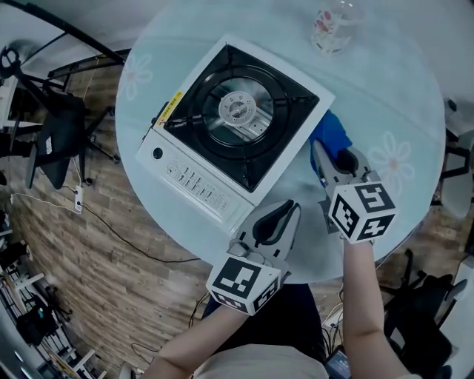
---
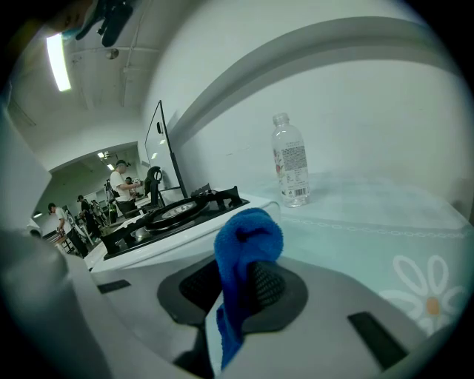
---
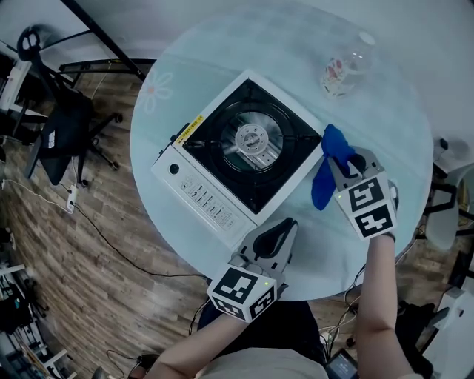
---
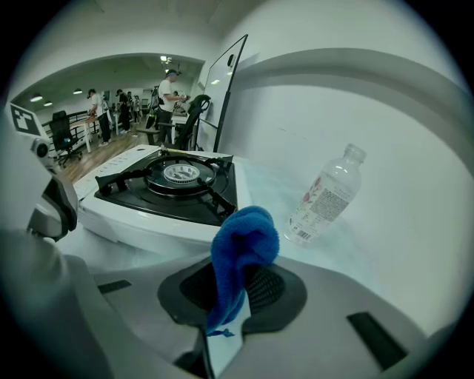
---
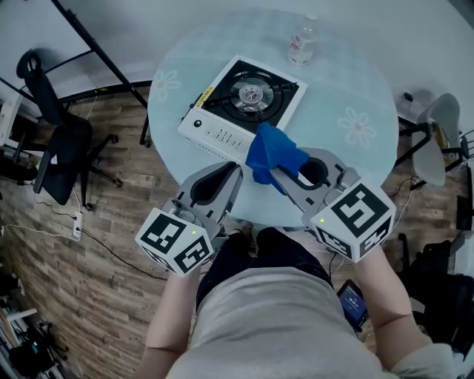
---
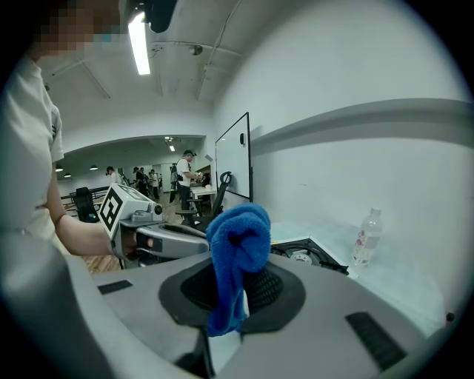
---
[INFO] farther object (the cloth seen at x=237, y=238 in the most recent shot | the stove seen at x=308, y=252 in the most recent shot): stove
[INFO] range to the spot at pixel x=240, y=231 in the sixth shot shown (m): 0.076
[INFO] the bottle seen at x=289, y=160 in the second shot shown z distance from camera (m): 0.235
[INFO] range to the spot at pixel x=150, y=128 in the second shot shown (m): 1.115
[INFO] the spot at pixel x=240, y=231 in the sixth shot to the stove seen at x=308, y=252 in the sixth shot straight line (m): 0.374
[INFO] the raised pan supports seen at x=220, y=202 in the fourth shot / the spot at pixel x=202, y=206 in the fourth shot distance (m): 0.027
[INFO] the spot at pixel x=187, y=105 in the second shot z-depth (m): 0.769
